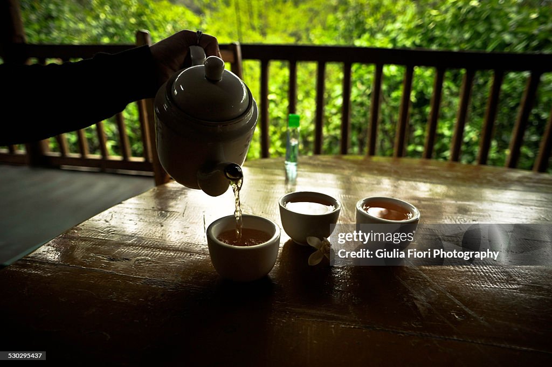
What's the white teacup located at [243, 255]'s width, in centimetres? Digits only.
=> 7.7
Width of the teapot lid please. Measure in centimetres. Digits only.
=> 9.2
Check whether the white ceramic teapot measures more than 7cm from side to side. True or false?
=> true
